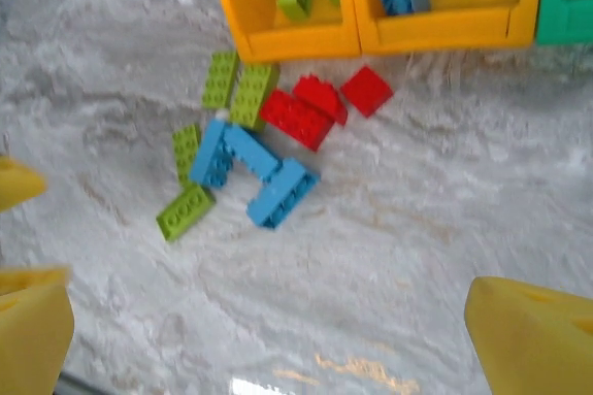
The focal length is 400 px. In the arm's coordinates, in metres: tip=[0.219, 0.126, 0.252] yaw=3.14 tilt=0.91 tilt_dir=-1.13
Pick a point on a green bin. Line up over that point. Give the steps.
Green bin: at (563, 25)
Where the gripper would land: (430, 295)
Error right in the image ≈ 0.114 m
Error up in the image ≈ 0.161 m
Image right, in the arm's axes = (cos(yaw), sin(yaw)) = (cos(3.14), sin(3.14)) = (-1.000, 0.002)
Image up, in the arm's axes = (-sin(yaw), cos(yaw)) = (-0.002, -1.000)
Move = error right × image right + error up × image up = 0.114 × (-1.000, 0.002) + 0.161 × (-0.002, -1.000) = (-0.114, -0.161) m
Target = tip + move = (0.219, 0.126) + (-0.114, -0.161) = (0.105, -0.035) m
Distance to move = √((-0.114)² + (-0.161)²) = 0.197 m
Lined up to begin with (within 0.02 m)? 0.197 ≥ 0.02, so no
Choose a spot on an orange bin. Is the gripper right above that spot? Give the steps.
Orange bin: at (294, 41)
Where the gripper would land: (430, 295)
Error right in the image ≈ -0.074 m
Error up in the image ≈ 0.214 m
Image right, in the arm's axes = (cos(yaw), sin(yaw)) = (cos(3.14), sin(3.14)) = (-1.000, 0.002)
Image up, in the arm's axes = (-sin(yaw), cos(yaw)) = (-0.002, -1.000)
Move = error right × image right + error up × image up = -0.074 × (-1.000, 0.002) + 0.214 × (-0.002, -1.000) = (0.074, -0.214) m
Target = tip + move = (0.219, 0.126) + (0.074, -0.214) = (0.293, -0.088) m
Distance to move = √(0.074² + (-0.214)²) = 0.226 m
Lined up (within 0.02 m)? 0.226 ≥ 0.02, so no
